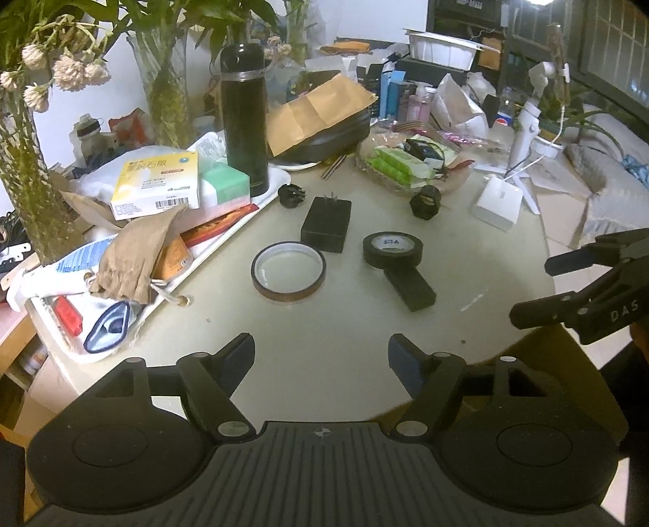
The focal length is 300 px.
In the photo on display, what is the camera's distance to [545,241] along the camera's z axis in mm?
424

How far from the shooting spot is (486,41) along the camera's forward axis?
0.91 meters

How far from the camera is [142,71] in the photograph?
1.062ft

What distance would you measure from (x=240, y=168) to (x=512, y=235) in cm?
44.9

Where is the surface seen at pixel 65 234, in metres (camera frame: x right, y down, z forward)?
(-0.364, -0.051, 0.311)

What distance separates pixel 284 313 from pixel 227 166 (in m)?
0.25

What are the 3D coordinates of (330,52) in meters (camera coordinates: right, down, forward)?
(0.027, -0.672, 0.755)

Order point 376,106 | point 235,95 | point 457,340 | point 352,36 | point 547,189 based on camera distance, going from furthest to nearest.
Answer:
point 352,36
point 547,189
point 376,106
point 235,95
point 457,340

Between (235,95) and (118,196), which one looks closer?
(118,196)

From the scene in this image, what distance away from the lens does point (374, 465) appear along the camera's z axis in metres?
0.05

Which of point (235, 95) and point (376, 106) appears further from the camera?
point (376, 106)

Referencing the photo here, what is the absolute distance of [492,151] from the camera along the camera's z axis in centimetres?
62.9

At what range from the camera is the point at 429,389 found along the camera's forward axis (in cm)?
7.6

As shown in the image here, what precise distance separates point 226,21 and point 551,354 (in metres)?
0.60

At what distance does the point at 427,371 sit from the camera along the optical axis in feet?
0.35

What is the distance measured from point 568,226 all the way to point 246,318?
4.798 feet

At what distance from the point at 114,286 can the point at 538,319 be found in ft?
1.18

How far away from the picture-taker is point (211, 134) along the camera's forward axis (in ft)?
1.35

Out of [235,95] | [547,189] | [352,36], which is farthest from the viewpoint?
[352,36]

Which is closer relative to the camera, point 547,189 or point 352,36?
point 547,189

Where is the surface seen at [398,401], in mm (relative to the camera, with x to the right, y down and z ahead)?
(69, 117, 247)

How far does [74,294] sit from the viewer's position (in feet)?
0.98

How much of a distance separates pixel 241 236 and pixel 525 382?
0.38m
